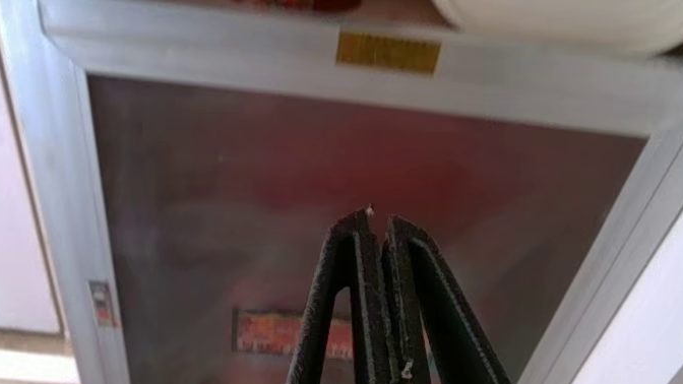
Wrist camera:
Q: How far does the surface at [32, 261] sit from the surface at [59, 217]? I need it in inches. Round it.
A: Approx. 17 inches
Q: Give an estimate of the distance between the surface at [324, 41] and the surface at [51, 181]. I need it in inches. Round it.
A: Approx. 14 inches
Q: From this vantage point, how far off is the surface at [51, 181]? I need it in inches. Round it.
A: Approx. 28 inches
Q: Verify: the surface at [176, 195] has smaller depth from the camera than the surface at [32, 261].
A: Yep
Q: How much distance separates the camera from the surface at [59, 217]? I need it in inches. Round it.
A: Approx. 29 inches
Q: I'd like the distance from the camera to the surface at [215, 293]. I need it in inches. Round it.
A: Approx. 32 inches
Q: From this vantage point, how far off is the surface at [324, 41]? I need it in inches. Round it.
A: Approx. 24 inches
